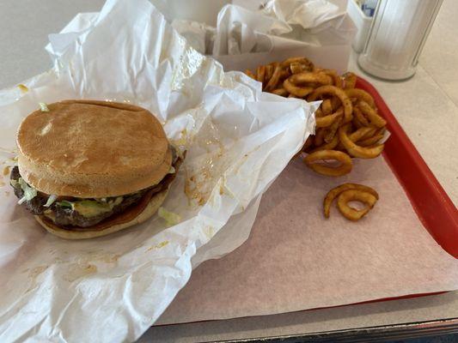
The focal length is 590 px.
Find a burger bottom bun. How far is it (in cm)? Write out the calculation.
Location: (111, 221)
Edge pixels: (49, 231), (164, 199)
Span in pixels = √((164 - 49)² + (231 - 199)²) = 119 px
Physical span ≈ 8.4 cm
Depth = focal length · physical span / span in pixels = 590 · 8.4 / 119 = 41.6 cm
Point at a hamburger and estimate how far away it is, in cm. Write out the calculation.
Location: (93, 167)
Edge pixels: (12, 172), (182, 160)
Span in pixels = √((182 - 12)² + (172 - 160)²) = 170 px
Physical span ≈ 11.9 cm
Depth = focal length · physical span / span in pixels = 590 · 11.9 / 170 = 41.3 cm
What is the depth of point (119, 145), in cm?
41.1
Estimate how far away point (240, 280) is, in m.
0.39
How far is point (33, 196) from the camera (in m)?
0.40
